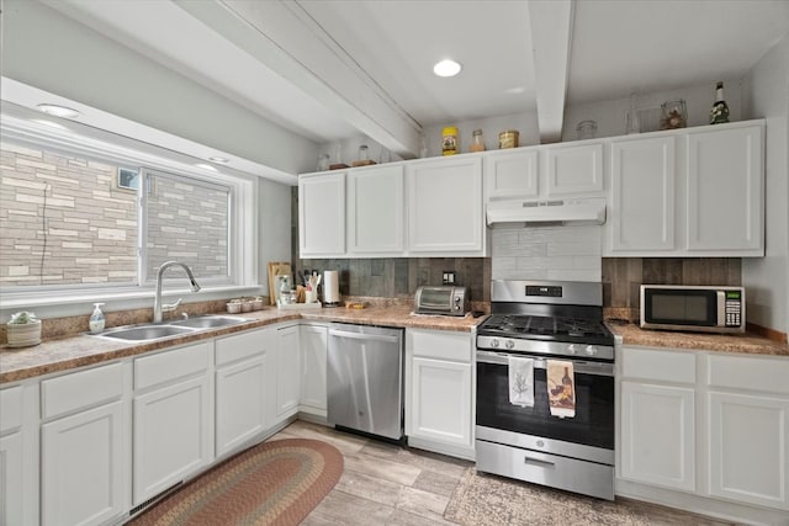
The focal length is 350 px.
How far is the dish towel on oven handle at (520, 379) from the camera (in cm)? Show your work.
Edges: (520, 357), (521, 407)
Real size ≈ 29.6 cm
Apparent size = √((521 - 520)² + (407 - 357)²) = 50 px
Distance = focal length × real size / apparent size = 350 × 29.6 / 50 = 207.2 cm
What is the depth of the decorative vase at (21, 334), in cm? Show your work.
Edges: (6, 334), (41, 334)
Real size ≈ 16.6 cm
Apparent size = 41 - 6 = 35 px
Distance = focal length × real size / apparent size = 350 × 16.6 / 35 = 166.0 cm
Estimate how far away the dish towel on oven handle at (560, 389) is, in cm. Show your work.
Edges: (559, 360), (562, 418)
Real size ≈ 32.8 cm
Apparent size = √((562 - 559)² + (418 - 360)²) = 58 px
Distance = focal length × real size / apparent size = 350 × 32.8 / 58 = 197.9 cm
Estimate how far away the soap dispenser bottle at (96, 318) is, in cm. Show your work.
Edges: (97, 302), (96, 333)
Real size ≈ 17.7 cm
Apparent size = √((97 - 96)² + (333 - 302)²) = 31 px
Distance = focal length × real size / apparent size = 350 × 17.7 / 31 = 199.8 cm
